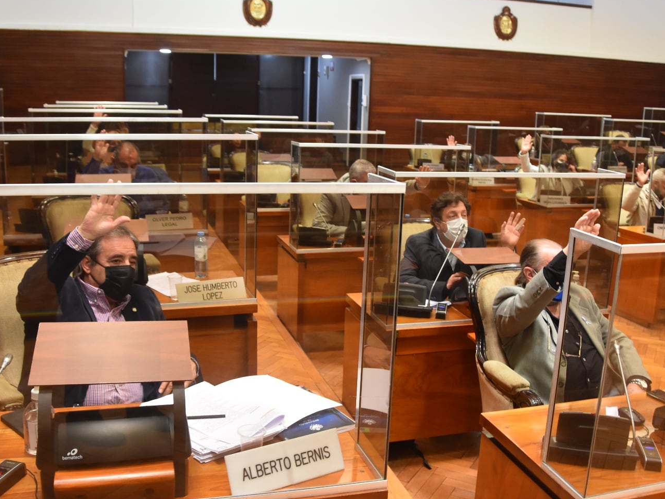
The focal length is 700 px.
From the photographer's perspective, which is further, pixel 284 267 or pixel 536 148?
pixel 536 148

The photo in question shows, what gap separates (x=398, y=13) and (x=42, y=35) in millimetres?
5517

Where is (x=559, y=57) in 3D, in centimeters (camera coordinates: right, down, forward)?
(411, -347, 1264)

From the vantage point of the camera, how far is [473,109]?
1240 centimetres

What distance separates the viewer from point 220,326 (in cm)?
243

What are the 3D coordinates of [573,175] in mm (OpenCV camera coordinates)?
(1290, -397, 3738)

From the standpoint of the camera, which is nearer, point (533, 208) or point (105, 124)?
point (533, 208)

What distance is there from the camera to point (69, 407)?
1.33 meters

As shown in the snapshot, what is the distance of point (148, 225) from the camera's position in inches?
77.7

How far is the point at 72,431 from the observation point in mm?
1313

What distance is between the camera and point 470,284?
277 cm

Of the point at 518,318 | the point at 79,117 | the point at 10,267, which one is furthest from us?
the point at 79,117

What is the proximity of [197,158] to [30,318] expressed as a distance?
2214 millimetres

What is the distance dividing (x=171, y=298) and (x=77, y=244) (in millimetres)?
674

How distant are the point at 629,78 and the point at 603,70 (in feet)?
2.25

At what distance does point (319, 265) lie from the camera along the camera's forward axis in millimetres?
3845

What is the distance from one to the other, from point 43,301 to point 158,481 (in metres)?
0.57

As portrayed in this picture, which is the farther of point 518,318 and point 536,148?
point 536,148

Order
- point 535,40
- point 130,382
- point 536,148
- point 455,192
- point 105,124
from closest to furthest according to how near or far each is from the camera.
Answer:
point 130,382
point 455,192
point 105,124
point 536,148
point 535,40

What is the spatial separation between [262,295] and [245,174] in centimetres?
94

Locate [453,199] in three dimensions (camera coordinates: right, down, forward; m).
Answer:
(0.62, -0.26, 3.59)

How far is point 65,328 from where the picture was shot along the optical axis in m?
1.42

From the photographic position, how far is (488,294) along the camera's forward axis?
107 inches
